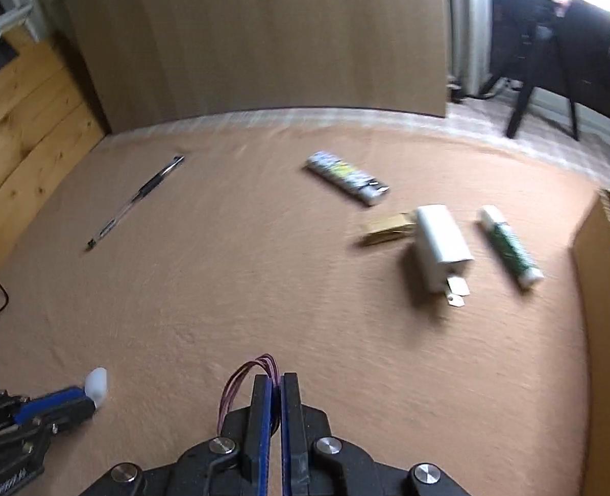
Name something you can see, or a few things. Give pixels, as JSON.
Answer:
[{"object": "thin purple wire coil", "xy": [242, 373]}]

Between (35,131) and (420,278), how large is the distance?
0.625 metres

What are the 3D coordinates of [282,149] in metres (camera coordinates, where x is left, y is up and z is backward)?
(0.022, 0.105, -0.325)

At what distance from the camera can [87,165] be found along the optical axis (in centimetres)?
44.1

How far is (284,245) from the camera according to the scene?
0.242 metres

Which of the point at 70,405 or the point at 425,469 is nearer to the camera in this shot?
the point at 425,469

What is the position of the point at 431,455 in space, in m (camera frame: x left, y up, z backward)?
(-0.073, -0.109, -0.135)

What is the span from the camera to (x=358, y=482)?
5.5 cm

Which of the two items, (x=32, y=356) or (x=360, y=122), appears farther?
(x=360, y=122)

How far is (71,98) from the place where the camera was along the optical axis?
1.425ft

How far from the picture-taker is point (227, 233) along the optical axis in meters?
0.261

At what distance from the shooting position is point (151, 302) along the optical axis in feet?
0.754

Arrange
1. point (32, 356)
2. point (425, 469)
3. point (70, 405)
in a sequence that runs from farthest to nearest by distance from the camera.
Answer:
point (32, 356)
point (70, 405)
point (425, 469)

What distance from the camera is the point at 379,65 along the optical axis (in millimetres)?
321

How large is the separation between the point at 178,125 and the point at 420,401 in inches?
18.58

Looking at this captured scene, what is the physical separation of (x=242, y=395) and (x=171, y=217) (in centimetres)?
19.3

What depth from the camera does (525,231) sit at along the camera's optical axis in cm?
21.6

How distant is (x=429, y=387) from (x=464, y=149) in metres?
0.243
